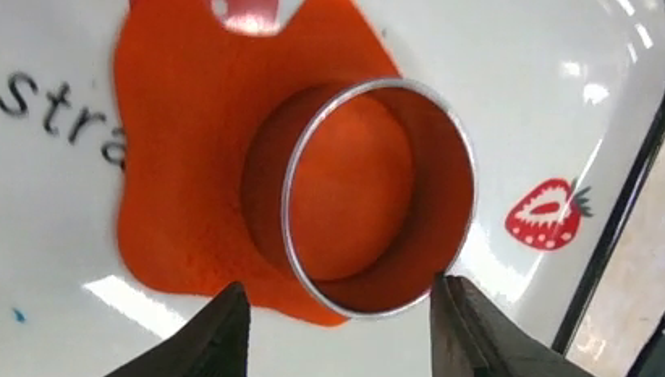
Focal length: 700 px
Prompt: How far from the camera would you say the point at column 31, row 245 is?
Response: 7.6 inches

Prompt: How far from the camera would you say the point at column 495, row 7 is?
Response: 10.3 inches

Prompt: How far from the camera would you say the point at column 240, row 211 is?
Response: 8.7 inches

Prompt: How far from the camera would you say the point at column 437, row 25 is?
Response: 9.8 inches

